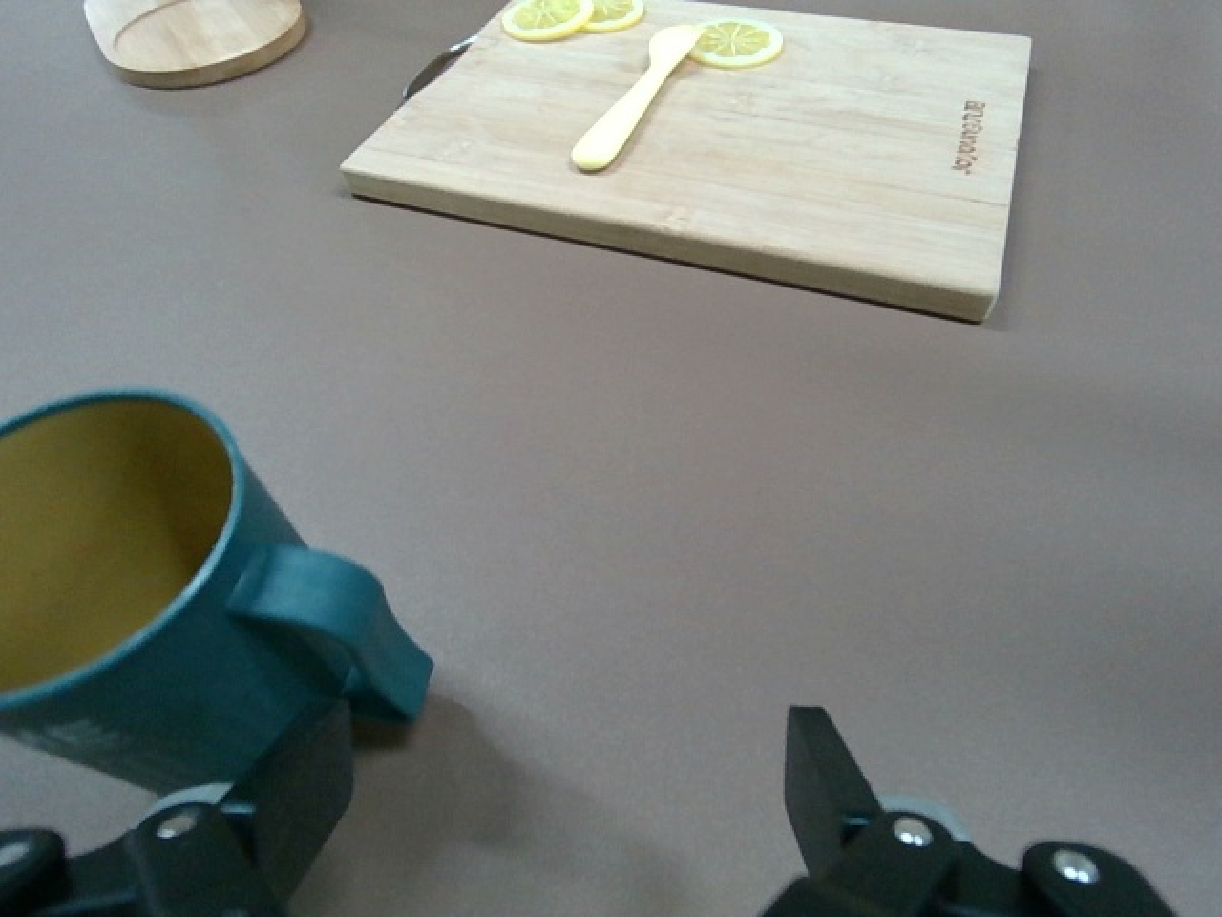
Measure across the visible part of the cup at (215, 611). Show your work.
Real size ≈ 9.2 cm
Edges: (215, 417), (215, 782)
Size in the image = 782 - 417 = 365 px
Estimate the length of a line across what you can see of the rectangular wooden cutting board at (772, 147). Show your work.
Real size ≈ 32.7 cm
Edges: (411, 98), (1013, 181)
Size in the image = sqrt((1013 - 411)^2 + (181 - 98)^2) = 608 px
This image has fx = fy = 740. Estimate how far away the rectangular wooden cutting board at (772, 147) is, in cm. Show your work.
Depth = focal length * real size / size in the image = 740 * 32.7 / 608 = 39.8 cm
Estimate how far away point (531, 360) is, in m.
0.32
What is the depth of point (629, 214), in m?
0.35
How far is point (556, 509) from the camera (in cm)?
27.3
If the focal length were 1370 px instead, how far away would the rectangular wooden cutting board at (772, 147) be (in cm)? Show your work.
Depth = focal length * real size / size in the image = 1370 * 32.7 / 608 = 73.7 cm
